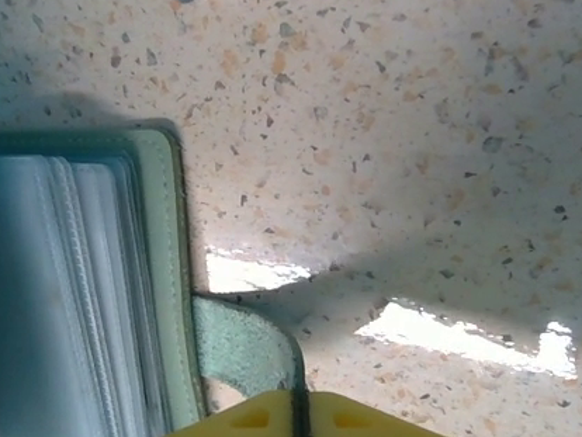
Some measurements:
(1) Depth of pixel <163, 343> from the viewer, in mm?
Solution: 137
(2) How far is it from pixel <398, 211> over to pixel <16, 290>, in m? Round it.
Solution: 0.10
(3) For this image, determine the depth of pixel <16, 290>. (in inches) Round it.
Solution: 5
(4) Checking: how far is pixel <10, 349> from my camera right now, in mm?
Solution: 144
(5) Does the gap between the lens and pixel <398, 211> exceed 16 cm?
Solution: no
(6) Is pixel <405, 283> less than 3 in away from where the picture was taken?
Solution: no
